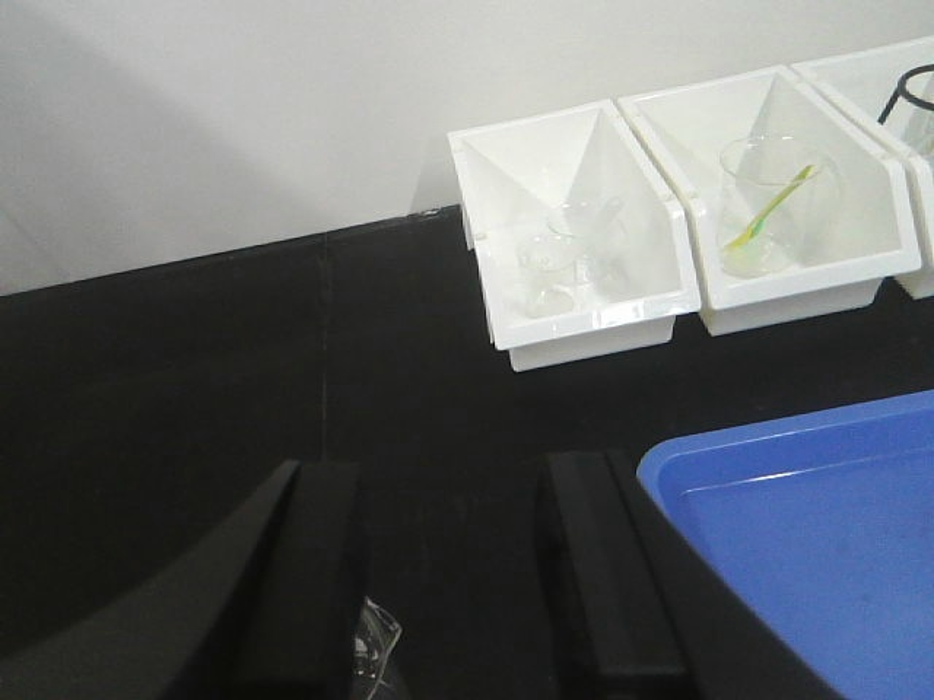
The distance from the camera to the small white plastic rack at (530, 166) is 679 millimetres.
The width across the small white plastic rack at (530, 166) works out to 151 millimetres.
